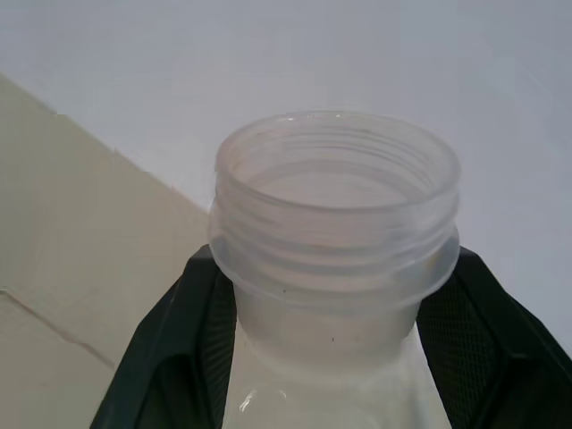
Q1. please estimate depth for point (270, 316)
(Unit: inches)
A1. Estimated at 2.8 inches.

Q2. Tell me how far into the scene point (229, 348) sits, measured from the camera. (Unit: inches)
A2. Around 2.9 inches.

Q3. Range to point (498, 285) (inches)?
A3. Its depth is about 2.6 inches.

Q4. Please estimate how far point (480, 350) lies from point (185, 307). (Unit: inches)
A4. About 2.1 inches, straight-line.

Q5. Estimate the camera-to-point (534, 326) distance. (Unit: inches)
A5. 2.4 inches, roughly.

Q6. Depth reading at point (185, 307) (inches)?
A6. Looks like 2.5 inches.

